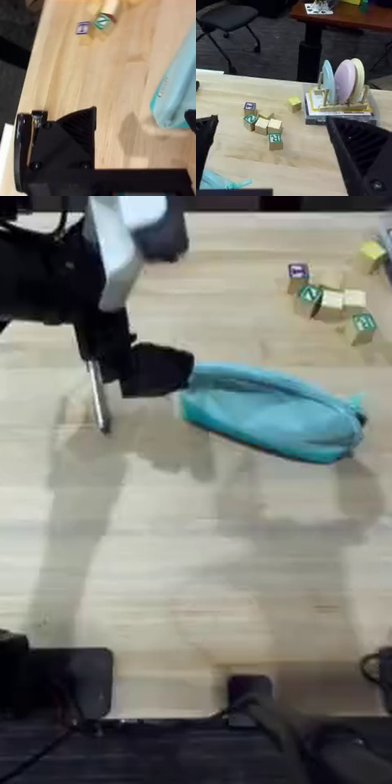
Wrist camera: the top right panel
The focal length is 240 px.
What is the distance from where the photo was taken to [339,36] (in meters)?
2.898

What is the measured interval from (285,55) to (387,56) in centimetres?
104.3

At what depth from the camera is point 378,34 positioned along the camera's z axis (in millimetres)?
2987

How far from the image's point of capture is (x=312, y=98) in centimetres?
68.3

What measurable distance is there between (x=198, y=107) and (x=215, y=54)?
6.414 ft

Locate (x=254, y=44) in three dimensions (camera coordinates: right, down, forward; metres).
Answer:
(-0.445, -0.592, 2.675)

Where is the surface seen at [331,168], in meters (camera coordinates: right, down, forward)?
(0.085, 0.162, 0.565)

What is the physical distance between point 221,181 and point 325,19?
3.854 ft

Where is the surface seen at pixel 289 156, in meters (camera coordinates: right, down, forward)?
(-0.012, 0.139, 0.580)

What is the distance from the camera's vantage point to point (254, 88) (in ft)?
2.494

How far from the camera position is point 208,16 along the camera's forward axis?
2.105 meters

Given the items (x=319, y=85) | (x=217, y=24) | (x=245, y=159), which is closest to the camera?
(x=245, y=159)

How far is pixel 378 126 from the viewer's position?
26.52 inches

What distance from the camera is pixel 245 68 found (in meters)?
2.338

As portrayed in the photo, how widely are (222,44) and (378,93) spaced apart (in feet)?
7.326

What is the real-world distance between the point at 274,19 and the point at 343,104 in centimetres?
278.1

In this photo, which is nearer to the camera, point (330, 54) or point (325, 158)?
point (325, 158)

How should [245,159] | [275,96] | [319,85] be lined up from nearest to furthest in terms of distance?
[245,159]
[319,85]
[275,96]

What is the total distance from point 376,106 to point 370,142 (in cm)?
55.9

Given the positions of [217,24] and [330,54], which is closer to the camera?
[217,24]

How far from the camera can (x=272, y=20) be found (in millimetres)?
3162

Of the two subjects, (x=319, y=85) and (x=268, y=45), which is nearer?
(x=319, y=85)

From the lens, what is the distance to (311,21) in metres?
1.458
